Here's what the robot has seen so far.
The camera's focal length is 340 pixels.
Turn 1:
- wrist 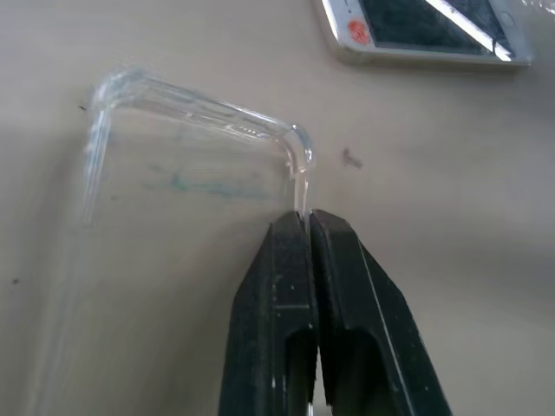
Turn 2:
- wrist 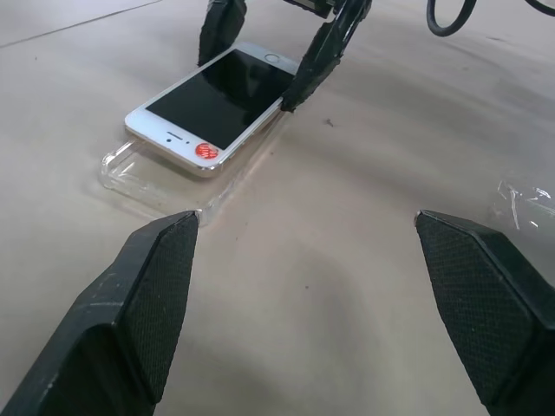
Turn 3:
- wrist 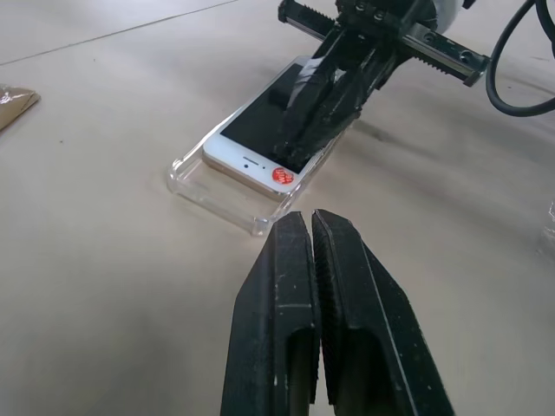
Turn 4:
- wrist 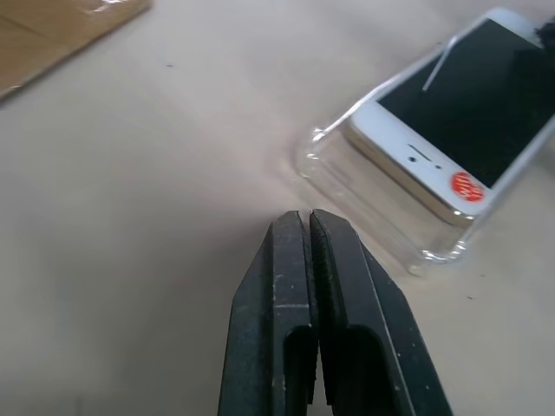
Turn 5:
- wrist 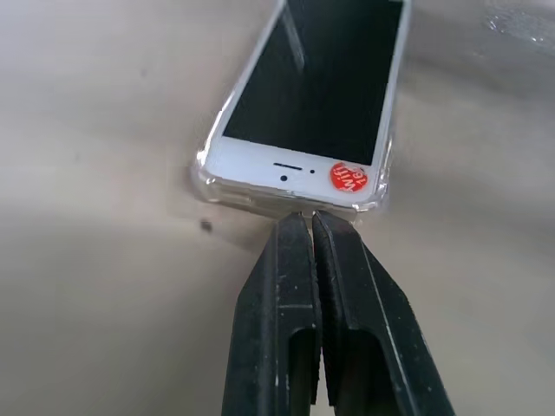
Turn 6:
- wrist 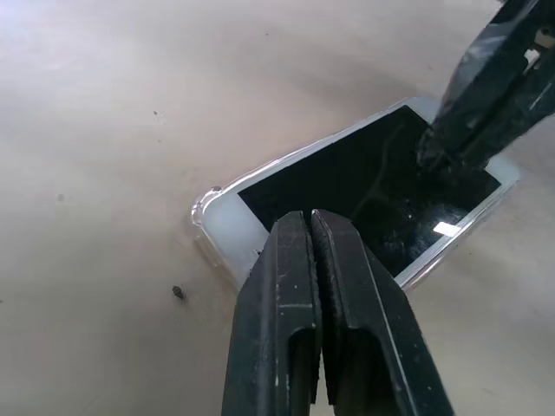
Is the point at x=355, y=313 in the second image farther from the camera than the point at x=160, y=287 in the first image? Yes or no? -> yes
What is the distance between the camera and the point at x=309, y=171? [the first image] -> 4.4 inches
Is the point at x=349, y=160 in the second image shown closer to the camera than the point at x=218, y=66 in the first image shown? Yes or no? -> no
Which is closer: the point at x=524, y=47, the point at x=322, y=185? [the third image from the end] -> the point at x=322, y=185
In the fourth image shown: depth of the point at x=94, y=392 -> 3.0 inches
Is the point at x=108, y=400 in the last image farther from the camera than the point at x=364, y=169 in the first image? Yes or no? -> no
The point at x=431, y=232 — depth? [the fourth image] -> 4.3 inches
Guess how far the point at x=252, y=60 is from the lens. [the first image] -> 4.6 inches
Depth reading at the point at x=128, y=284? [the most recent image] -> 3.7 inches
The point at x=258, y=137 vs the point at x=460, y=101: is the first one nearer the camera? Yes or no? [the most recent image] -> no
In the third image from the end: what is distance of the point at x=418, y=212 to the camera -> 4.5 inches
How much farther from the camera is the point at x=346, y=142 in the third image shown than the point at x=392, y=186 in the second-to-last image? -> 3.8 inches
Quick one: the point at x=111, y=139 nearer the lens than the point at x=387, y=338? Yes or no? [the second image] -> no
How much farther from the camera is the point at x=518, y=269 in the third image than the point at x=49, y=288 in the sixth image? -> 3.0 inches
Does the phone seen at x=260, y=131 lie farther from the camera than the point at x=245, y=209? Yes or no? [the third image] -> yes
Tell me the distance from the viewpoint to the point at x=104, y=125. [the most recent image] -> 4.9 inches
